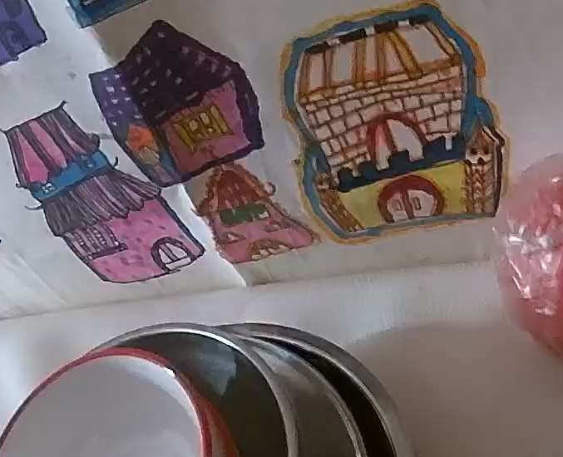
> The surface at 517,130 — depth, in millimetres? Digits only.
215
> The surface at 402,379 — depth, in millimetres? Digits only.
229
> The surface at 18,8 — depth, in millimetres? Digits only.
212
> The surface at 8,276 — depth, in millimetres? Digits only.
341
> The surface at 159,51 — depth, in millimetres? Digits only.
221
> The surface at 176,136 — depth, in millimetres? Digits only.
246
